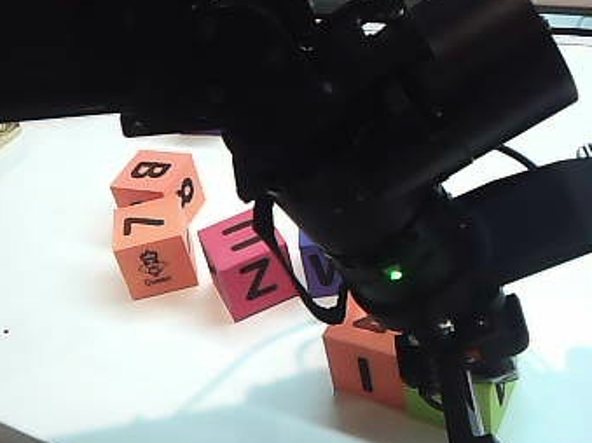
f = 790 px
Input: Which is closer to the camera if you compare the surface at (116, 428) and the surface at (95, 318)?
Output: I'd say the surface at (116, 428).
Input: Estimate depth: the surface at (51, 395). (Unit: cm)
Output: I'd say 52.7 centimetres.
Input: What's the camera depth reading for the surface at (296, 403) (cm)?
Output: Depth: 48.6 centimetres.
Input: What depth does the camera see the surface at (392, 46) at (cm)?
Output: The camera is 26.7 centimetres from the surface at (392, 46).
